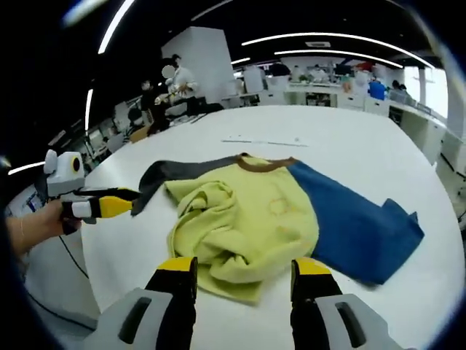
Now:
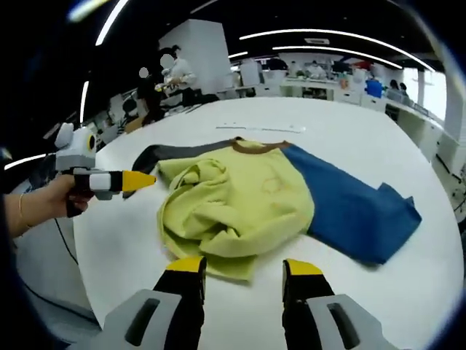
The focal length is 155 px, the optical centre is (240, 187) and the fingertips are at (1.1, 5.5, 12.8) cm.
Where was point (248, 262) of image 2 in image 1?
[256, 287]
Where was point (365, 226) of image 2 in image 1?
[367, 246]
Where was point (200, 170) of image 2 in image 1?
[207, 196]
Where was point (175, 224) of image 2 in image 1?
[186, 249]
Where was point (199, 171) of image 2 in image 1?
[207, 197]
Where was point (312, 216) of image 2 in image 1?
[316, 238]
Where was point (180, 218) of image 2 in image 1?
[190, 243]
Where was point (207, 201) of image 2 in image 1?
[215, 228]
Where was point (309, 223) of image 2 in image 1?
[314, 246]
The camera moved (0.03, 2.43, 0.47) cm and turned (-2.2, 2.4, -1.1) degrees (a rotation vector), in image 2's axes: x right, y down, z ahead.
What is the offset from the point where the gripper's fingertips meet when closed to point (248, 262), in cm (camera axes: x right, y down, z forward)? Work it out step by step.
Same point in image 1: (256, 287)
Lens distortion: too large to triangulate
Depth by eye ≈ 14.3 cm
Right of the camera ≈ 0.8 cm
Down from the camera ≈ 7.6 cm
Offset = (right, down, depth) − fingertips = (0.8, 7.6, 14.3) − (1.1, 5.5, 12.8) = (-0.3, 2.1, 1.5) cm
Between the fingers? no
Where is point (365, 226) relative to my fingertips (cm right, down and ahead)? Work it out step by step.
Same point in image 1: (367, 246)
Lens distortion: too large to triangulate
Depth by eye ≈ 13.6 cm
Right of the camera ≈ 14.8 cm
Down from the camera ≈ 4.6 cm
Offset = (right, down, depth) − fingertips = (14.8, 4.6, 13.6) − (1.1, 5.5, 12.8) = (13.7, -0.9, 0.8) cm
Between the fingers? no
